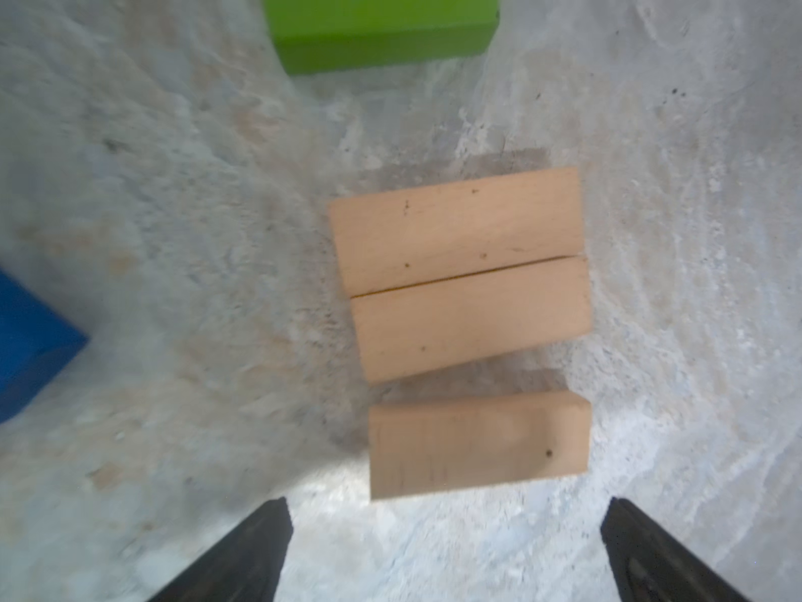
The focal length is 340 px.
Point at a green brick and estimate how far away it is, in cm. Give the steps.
Position in the image: (380, 34)
Opposite edges: (271, 37), (492, 37)
Apparent span = 492 − 271 = 221 px
Actual span ≈ 5.9 cm
Depth = focal length × actual span / apparent span = 340 × 5.9 / 221 = 9.1 cm
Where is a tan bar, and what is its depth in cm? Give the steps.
Position in the image: (479, 444)
Opposite edges: (369, 453), (590, 431)
Apparent span = √((590 − 369)² + (453 − 431)²) = 222 px
Actual span ≈ 7.5 cm
Depth = focal length × actual span / apparent span = 340 × 7.5 / 222 = 11.5 cm
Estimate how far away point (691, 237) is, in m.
0.132
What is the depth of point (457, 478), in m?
0.109
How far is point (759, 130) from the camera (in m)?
0.132
